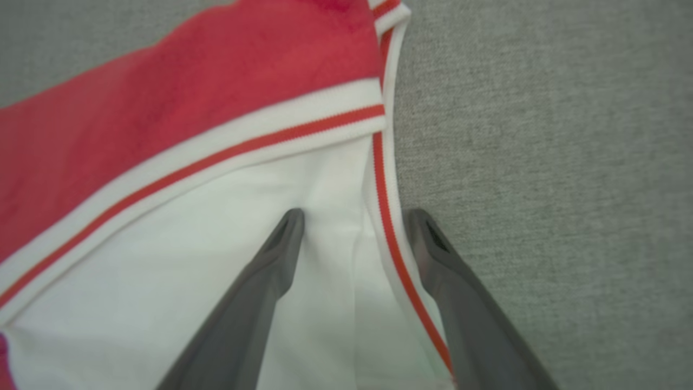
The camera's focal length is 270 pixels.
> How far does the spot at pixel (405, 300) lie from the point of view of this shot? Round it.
9 cm, roughly.
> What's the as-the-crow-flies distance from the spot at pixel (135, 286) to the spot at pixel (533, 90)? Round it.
Best guess: 17 cm.
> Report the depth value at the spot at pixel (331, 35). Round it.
Roughly 9 cm from the viewpoint.
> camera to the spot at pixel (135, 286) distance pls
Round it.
I'd say 11 cm.
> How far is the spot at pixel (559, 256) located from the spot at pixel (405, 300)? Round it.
Best guess: 5 cm.
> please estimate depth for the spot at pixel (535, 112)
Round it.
About 9 cm from the camera.
